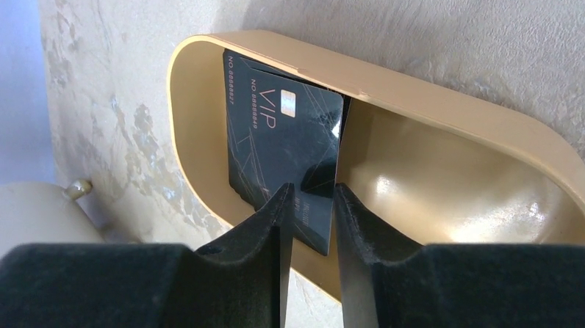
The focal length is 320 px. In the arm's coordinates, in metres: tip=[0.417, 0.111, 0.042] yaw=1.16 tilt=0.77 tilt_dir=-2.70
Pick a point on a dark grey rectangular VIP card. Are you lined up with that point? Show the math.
Dark grey rectangular VIP card: at (286, 113)
Going straight down, the gripper lands at: (314, 189)
Error right in the picture ≈ -0.012 m
Error up in the picture ≈ 0.036 m
Picture right, in the arm's axes = (cos(yaw), sin(yaw)) = (cos(1.16), sin(1.16)) = (0.399, 0.917)
Picture up, in the arm's axes = (-sin(yaw), cos(yaw)) = (-0.917, 0.399)
Move = error right × picture right + error up × picture up = -0.012 × (0.399, 0.917) + 0.036 × (-0.917, 0.399) = (-0.038, 0.003) m
New position = tip + move = (0.417, 0.111) + (-0.038, 0.003) = (0.379, 0.114) m
Length of the move = √((-0.038)² + 0.003²) = 0.038 m
Lined up (within 0.02 m)? 0.038 ≥ 0.02, so no
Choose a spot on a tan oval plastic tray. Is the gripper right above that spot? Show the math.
Tan oval plastic tray: at (461, 170)
Going straight down, the gripper lands at: (314, 189)
Error right in the picture ≈ 0.056 m
Error up in the picture ≈ 0.016 m
Picture right, in the arm's axes = (cos(yaw), sin(yaw)) = (cos(1.16), sin(1.16)) = (0.399, 0.917)
Picture up, in the arm's axes = (-sin(yaw), cos(yaw)) = (-0.917, 0.399)
Move = error right × picture right + error up × picture up = 0.056 × (0.399, 0.917) + 0.016 × (-0.917, 0.399) = (0.008, 0.058) m
New position = tip + move = (0.417, 0.111) + (0.008, 0.058) = (0.425, 0.169) m
Length of the move = √(0.008² + 0.058²) = 0.059 m
Lined up (within 0.02 m)? 0.059 ≥ 0.02, so no
